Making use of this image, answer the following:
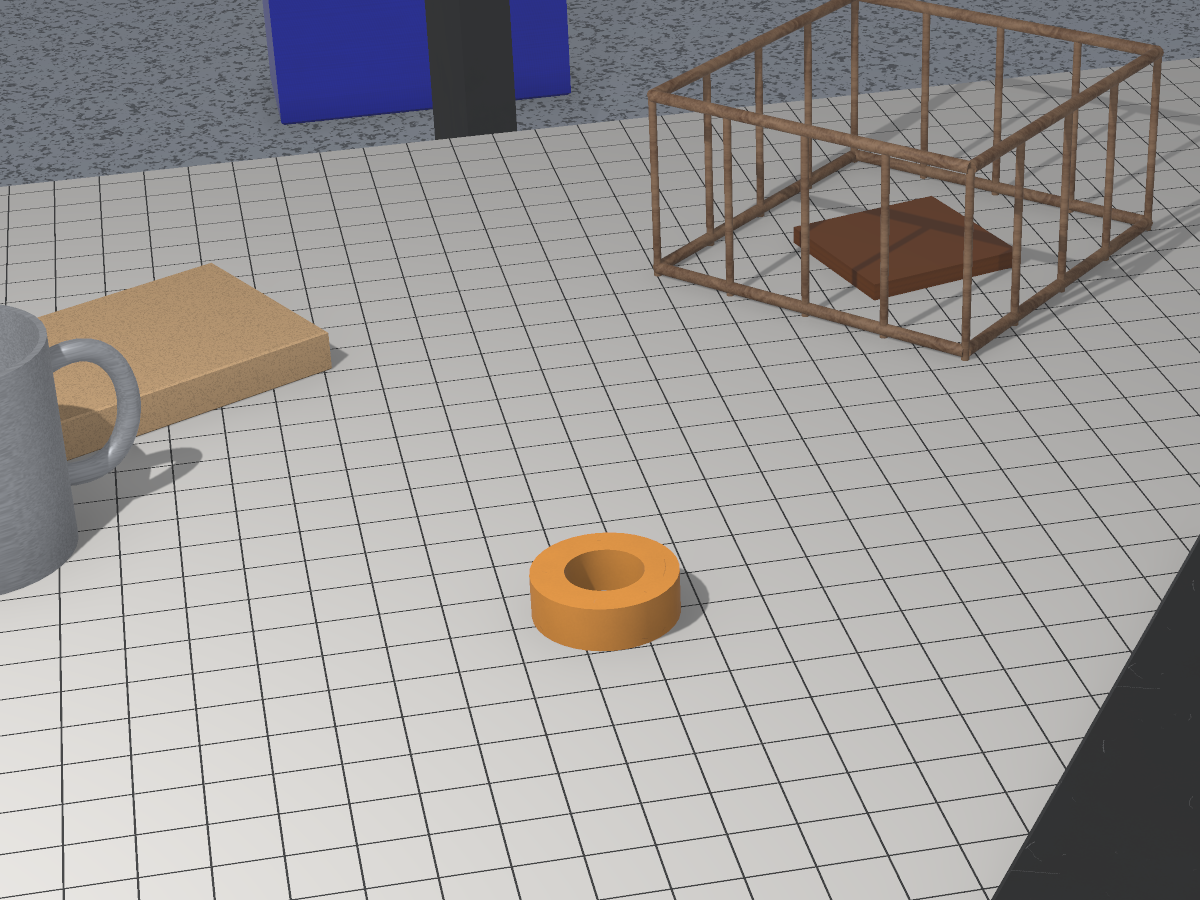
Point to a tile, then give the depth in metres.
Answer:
(912, 247), 1.309 metres

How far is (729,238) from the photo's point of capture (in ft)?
4.174

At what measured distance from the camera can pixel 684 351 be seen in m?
1.233

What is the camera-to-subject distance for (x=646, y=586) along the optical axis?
1005 millimetres

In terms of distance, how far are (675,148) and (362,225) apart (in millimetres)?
196

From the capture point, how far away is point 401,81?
329.7 cm

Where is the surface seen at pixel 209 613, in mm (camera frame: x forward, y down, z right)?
(1037, 66, -157)

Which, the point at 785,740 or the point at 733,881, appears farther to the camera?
the point at 785,740

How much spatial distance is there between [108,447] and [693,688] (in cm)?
29.1

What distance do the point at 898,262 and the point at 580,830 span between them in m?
0.483

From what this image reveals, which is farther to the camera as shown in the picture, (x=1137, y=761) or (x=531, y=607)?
(x=531, y=607)

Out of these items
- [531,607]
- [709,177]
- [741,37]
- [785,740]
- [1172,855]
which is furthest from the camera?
[741,37]

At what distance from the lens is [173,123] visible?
331.9 centimetres

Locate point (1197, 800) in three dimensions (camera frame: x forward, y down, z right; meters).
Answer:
(0.878, 0.120, 0.204)

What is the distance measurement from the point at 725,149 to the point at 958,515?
258 millimetres

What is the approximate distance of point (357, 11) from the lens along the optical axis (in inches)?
127.71

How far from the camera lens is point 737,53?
4.312ft

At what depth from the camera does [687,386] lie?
1.200 m
